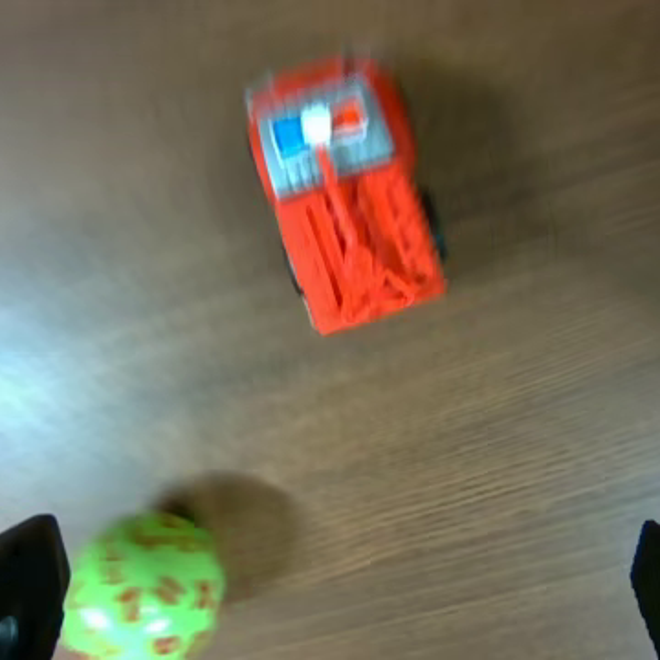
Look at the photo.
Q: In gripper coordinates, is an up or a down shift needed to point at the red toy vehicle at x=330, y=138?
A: up
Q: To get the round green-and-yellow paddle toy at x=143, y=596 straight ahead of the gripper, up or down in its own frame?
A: down
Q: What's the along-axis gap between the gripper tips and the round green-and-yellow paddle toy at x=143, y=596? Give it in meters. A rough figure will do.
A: about 0.09 m
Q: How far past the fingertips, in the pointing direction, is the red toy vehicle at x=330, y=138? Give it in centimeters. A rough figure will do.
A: about 13 cm
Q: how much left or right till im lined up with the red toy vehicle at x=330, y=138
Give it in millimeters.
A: left by 12 mm
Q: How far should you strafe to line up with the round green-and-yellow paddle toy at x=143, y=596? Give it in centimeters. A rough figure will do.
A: left by 8 cm
